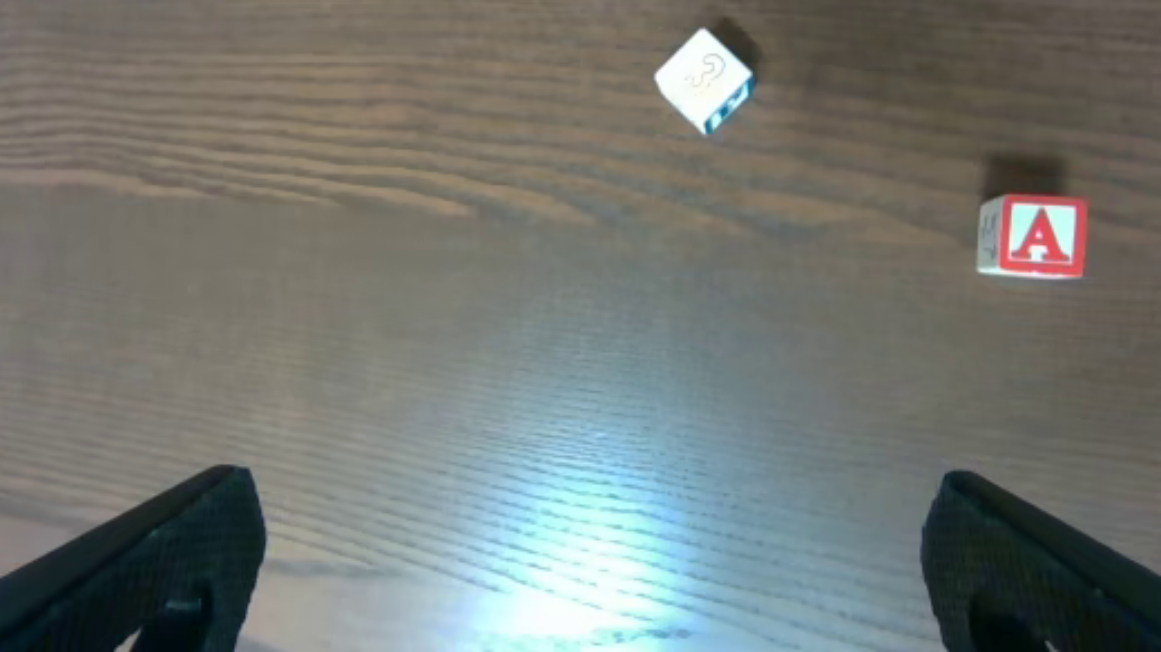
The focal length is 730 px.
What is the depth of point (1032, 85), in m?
0.306
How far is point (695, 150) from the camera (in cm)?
33.8
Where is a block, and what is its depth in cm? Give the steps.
Position in the image: (1030, 226)
Edges: (1029, 275), (1034, 197)
Apparent size = sqrt((1034 - 1029)**2 + (275 - 197)**2) = 78 px
Physical size ~ 3.0 cm
Depth = focal length * physical size / apparent size = 730 * 3.0 / 78 = 28.1 cm
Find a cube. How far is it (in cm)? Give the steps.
Position in the image: (702, 79)
Edges: (676, 53), (733, 110)
Apparent size = sqrt((733 - 676)**2 + (110 - 53)**2) = 81 px
Physical size ~ 3.5 cm
Depth = focal length * physical size / apparent size = 730 * 3.5 / 81 = 31.5 cm
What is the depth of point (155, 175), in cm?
40.9
